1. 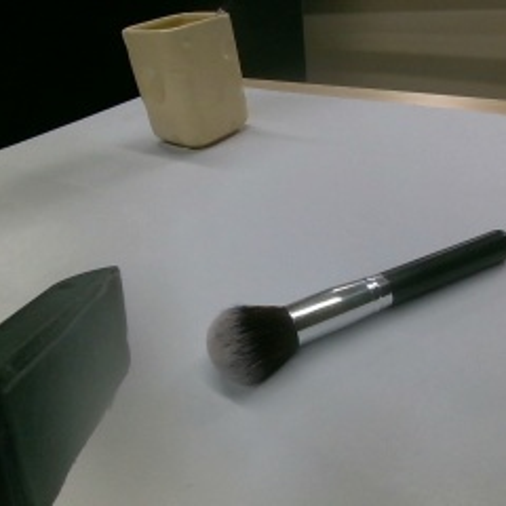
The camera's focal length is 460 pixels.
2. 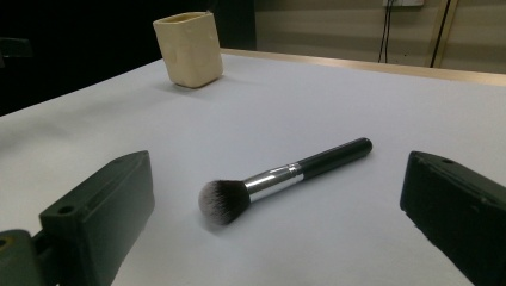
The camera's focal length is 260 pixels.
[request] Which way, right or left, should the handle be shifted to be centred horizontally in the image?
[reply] left
